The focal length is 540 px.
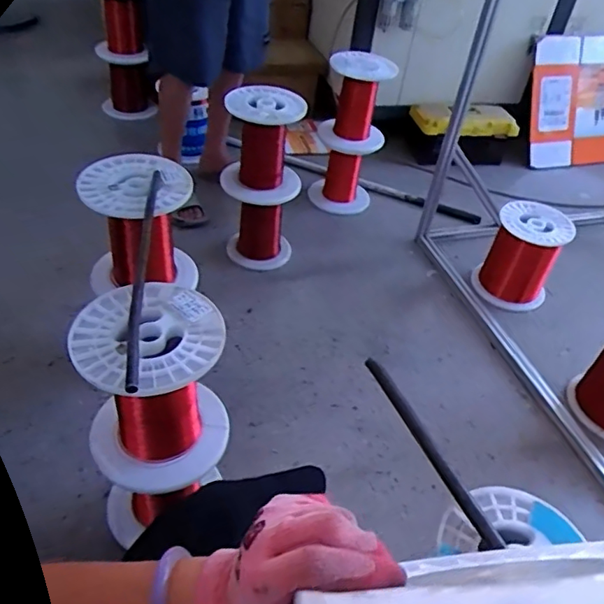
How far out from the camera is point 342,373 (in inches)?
51.57

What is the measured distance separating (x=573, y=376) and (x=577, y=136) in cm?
130.4

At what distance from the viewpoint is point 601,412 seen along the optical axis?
1.25 m

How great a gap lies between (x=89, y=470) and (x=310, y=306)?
2.258 feet

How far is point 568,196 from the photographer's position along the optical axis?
2.02 meters

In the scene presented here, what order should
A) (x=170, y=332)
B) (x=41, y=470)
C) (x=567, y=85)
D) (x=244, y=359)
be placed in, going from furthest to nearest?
(x=567, y=85), (x=244, y=359), (x=41, y=470), (x=170, y=332)

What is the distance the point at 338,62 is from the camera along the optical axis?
1.59 metres

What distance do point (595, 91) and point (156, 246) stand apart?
1.98 meters

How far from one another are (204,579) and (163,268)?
0.80m

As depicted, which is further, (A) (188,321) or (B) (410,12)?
(B) (410,12)

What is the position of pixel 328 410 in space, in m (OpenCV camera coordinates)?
(0.059, 0.242, 1.218)

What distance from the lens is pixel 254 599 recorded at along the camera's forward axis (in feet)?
0.87

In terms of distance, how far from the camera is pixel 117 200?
3.137 ft

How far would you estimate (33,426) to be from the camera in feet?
3.66

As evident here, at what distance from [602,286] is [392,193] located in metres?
0.73

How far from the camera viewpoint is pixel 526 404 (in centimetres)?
129.0

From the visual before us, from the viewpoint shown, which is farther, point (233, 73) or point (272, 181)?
point (233, 73)

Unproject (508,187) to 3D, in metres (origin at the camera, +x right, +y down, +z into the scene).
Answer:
(0.788, -0.438, 2.076)

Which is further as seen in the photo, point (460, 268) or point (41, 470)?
point (460, 268)

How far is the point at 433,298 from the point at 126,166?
930 mm

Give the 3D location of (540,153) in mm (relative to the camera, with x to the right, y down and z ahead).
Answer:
(935, -582, 2133)

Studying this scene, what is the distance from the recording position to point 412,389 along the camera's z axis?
1.28 meters

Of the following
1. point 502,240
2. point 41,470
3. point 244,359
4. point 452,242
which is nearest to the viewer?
point 41,470
